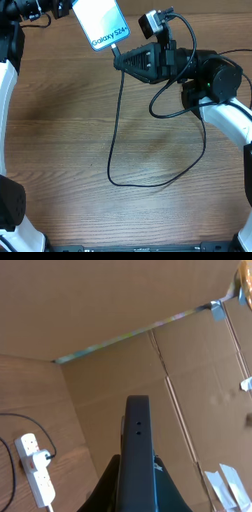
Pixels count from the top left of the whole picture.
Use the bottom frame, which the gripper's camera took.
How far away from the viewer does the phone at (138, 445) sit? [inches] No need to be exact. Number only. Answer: 3
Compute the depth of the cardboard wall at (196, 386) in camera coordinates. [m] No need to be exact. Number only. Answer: 0.92
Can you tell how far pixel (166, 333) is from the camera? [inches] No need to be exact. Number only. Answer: 37
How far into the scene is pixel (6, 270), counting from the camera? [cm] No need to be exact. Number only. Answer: 38
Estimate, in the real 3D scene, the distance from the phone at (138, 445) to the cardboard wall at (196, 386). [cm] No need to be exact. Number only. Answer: 89
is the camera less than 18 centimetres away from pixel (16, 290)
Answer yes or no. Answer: no
